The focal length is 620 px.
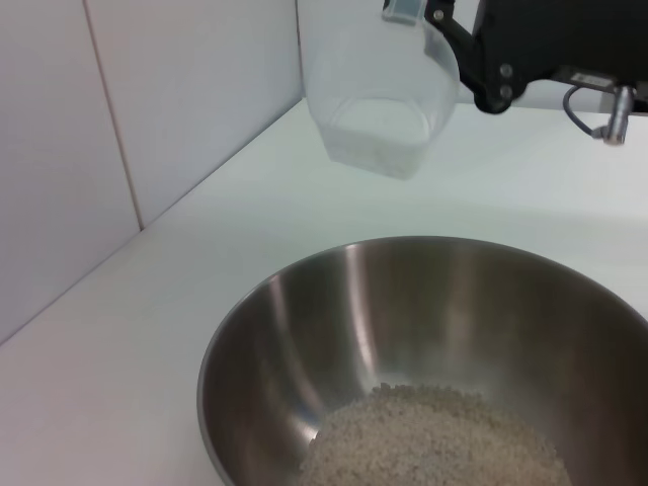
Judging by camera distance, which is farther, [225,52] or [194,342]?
[225,52]

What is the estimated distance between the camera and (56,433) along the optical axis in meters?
0.397

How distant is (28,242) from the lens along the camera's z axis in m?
0.478

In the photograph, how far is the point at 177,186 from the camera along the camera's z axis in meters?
0.646

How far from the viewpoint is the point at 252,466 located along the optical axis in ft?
1.082

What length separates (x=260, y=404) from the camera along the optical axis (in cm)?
35.8

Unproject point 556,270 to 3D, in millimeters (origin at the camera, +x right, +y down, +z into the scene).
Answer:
(142, 15, 370)

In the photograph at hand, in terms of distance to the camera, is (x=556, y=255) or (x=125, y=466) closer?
(x=125, y=466)

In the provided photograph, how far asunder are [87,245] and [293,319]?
242mm

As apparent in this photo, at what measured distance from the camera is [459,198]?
0.613 m

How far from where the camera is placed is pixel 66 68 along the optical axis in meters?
0.481

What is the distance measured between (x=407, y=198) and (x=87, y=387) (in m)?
0.347

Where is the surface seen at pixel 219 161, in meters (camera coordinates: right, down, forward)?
(-0.114, -0.098, 0.716)

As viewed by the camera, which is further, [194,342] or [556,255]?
[556,255]

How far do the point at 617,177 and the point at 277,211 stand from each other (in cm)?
34.3

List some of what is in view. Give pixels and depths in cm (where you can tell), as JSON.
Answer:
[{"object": "rice", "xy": [434, 441], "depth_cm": 36.6}, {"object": "cup", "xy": [375, 91]}, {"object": "tiled wall", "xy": [122, 122], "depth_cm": 55.0}]

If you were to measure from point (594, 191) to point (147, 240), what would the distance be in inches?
17.11

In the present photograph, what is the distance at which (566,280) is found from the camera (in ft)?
1.198
